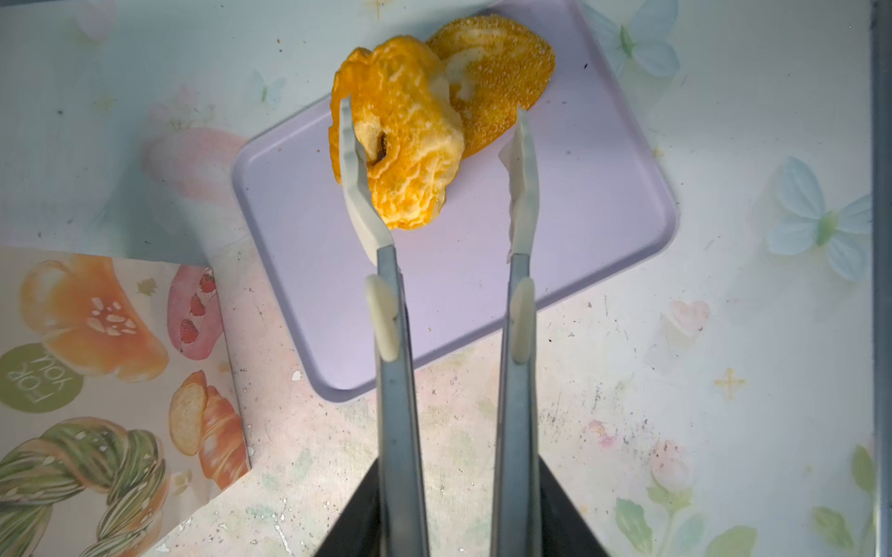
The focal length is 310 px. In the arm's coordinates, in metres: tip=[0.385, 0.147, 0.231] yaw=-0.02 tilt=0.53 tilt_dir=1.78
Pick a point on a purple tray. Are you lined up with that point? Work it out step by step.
Purple tray: at (578, 216)
Spot straight below the gripper: (450, 471)
Error right in the picture ≈ 0.095 m
Error up in the picture ≈ 0.128 m
Picture right, in the arm's axes = (cos(yaw), sin(yaw)) = (cos(-0.02), sin(-0.02)) = (1.000, -0.020)
Picture up, in the arm's axes = (-sin(yaw), cos(yaw)) = (0.020, 1.000)
Move = error right * picture right + error up * picture up = 0.095 * (1.000, -0.020) + 0.128 * (0.020, 1.000) = (0.098, 0.126) m
Goal = tip + move = (0.385, 0.147) + (0.098, 0.126) = (0.483, 0.273) m
Length of the move = sqrt(0.098^2 + 0.126^2) = 0.160 m
Lined up (within 0.02 m)? 0.160 >= 0.02, so no
